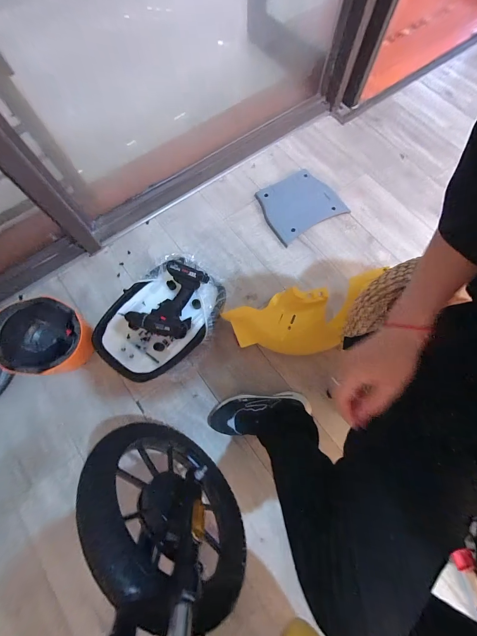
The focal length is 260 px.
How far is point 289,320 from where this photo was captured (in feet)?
2.364

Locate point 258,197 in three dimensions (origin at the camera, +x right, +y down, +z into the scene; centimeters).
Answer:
(8.0, -46.3, 101.1)

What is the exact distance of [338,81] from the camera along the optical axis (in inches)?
42.88

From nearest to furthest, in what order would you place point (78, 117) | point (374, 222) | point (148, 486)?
1. point (148, 486)
2. point (374, 222)
3. point (78, 117)

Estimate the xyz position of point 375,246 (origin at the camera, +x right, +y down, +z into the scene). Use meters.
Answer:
(0.495, -0.255, 0.941)

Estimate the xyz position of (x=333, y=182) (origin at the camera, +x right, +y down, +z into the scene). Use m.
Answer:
(0.384, -0.544, 1.057)

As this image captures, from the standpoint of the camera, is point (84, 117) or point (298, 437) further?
point (84, 117)

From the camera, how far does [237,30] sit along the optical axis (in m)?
1.321

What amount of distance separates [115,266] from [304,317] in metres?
0.667

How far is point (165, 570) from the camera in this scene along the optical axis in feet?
1.312

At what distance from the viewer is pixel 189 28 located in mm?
1251

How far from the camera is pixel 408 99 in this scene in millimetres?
1185

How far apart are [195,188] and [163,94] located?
40.54 inches

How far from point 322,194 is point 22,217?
3.617 ft

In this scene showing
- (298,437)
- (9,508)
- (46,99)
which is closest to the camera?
(298,437)

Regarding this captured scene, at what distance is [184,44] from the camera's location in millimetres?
1322

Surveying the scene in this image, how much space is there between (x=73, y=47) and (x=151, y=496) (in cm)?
188.2

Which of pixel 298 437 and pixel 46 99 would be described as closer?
pixel 298 437

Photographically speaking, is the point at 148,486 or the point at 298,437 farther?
the point at 298,437

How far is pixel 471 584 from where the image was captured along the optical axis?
654 mm

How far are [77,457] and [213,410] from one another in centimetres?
39.0

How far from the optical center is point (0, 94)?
71.3 cm

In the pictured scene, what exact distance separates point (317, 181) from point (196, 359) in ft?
2.728
